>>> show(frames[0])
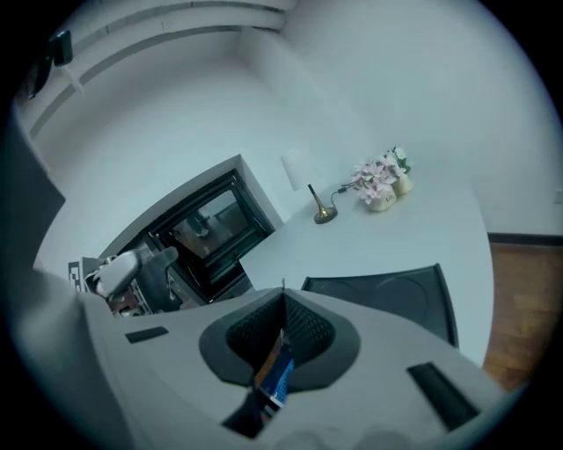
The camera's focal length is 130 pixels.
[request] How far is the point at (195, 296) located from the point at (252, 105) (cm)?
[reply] 168.6
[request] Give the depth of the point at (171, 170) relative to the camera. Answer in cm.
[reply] 64.7
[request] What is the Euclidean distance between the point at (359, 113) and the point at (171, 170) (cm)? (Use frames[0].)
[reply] 135.4
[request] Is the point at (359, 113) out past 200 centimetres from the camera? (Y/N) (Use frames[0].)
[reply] N.
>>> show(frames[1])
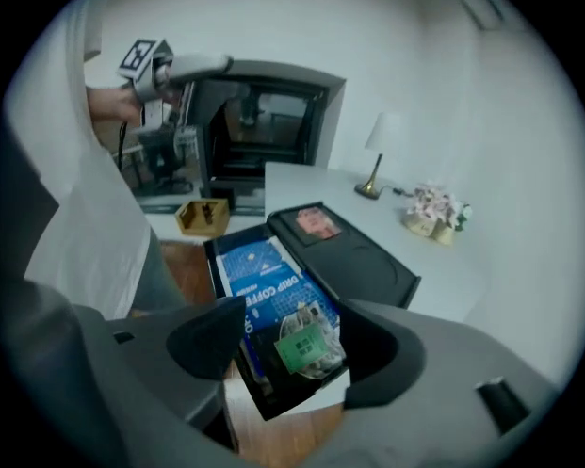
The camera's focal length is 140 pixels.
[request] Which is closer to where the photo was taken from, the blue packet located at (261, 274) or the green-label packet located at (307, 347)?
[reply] green-label packet
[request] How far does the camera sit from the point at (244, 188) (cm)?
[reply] 132.8
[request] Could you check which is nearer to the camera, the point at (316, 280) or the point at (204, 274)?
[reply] point at (316, 280)
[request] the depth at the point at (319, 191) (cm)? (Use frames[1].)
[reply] 56.5
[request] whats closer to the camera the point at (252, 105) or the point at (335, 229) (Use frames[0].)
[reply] point at (335, 229)
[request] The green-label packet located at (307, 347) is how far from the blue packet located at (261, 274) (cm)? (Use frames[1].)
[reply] 11.5
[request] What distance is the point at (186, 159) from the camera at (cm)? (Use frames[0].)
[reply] 68.3
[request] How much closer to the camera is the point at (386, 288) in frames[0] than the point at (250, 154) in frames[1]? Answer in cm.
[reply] 127.4
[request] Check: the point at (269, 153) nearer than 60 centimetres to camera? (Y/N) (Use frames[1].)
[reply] N.
